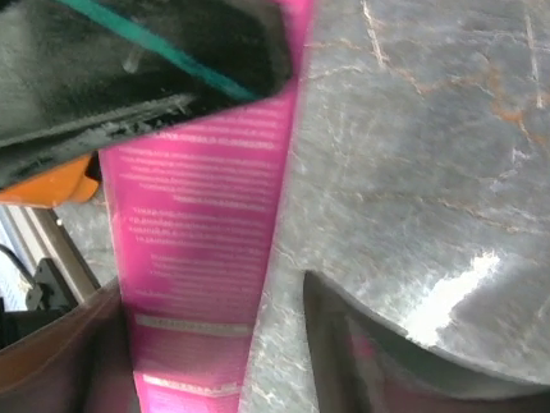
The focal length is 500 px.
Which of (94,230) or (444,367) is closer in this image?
(444,367)

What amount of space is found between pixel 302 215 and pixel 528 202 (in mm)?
131

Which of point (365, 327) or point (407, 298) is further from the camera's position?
point (407, 298)

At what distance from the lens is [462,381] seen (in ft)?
0.24

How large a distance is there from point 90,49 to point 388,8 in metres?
0.27

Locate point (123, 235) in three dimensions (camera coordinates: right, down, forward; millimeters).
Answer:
(-30, 6, 97)

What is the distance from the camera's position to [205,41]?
0.211 feet

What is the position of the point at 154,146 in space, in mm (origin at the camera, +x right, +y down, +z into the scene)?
(-20, -10, 83)

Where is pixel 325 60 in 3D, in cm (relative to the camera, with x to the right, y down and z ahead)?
(3.2, -9.4, 32.8)

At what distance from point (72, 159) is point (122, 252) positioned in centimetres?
3.2

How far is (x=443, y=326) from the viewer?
26.4 cm

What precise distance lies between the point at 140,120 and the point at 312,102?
269 millimetres

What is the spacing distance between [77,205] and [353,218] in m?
0.34

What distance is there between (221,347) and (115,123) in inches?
2.72

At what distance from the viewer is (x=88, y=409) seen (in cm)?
9.1

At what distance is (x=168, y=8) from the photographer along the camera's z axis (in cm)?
6.1

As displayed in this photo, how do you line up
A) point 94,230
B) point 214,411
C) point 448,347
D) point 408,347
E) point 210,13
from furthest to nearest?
point 94,230
point 448,347
point 214,411
point 408,347
point 210,13

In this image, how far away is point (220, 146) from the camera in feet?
0.27

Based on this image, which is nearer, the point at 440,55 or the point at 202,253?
the point at 202,253

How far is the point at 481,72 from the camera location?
0.868 feet

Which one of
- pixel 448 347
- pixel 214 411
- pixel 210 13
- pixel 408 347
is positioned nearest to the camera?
pixel 210 13

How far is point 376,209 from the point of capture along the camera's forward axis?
295 millimetres

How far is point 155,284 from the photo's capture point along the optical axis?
0.11m
